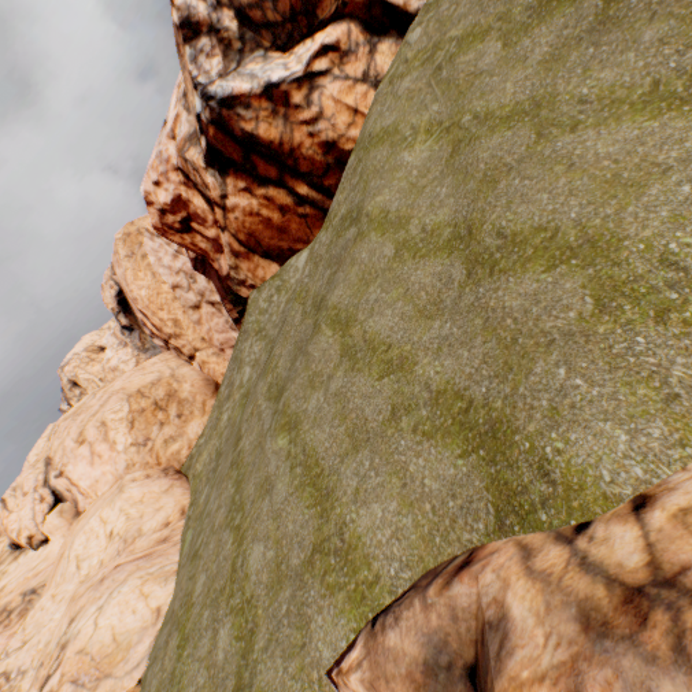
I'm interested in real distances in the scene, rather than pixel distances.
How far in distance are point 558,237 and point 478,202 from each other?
276cm

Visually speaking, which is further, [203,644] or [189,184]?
[189,184]

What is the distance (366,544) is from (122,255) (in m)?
76.2

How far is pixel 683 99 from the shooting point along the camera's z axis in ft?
20.6

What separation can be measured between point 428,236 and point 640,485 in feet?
24.3

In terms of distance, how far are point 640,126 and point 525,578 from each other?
6938 millimetres

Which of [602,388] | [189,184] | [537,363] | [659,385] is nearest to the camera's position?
[659,385]

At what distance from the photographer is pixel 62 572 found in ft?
85.6

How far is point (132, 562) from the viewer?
839 inches

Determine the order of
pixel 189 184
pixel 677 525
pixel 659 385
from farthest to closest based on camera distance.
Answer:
pixel 189 184 → pixel 659 385 → pixel 677 525

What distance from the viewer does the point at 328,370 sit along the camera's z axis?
38.3 ft

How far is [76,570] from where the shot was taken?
2492 cm

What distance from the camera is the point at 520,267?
7101mm

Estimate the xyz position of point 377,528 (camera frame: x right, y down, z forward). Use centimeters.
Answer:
(56, 304, 750)

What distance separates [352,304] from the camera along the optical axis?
39.3 feet

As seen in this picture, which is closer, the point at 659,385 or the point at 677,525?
the point at 677,525

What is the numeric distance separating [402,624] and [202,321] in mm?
69235

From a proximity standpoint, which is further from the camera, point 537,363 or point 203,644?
point 203,644

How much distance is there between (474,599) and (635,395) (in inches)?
116

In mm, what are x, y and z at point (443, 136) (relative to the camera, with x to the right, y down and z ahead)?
(2761, -5913, 11876)

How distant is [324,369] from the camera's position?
39.0 ft

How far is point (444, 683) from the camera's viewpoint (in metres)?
4.67

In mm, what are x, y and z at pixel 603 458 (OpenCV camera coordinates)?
(2843, 1228, 4684)
